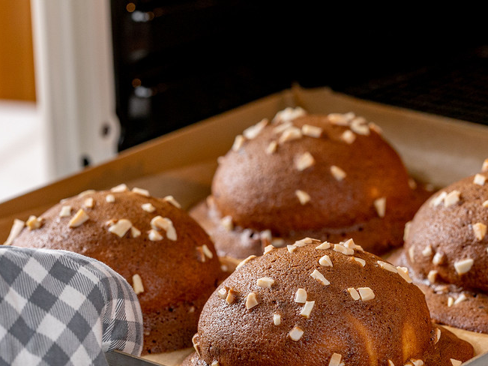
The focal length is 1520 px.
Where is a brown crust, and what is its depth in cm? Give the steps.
Pixel: (322, 332)
Opposite edges: (199, 325), (471, 346)
Apparent size = sqrt((471 - 199)^2 + (346 - 325)^2) = 273 px
Real size: about 11.3 cm
Distance = focal length * real size / apparent size = 1520 * 11.3 / 273 = 62.9 cm
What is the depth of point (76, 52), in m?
0.800
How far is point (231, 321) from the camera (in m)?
0.635
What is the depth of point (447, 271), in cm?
73.4
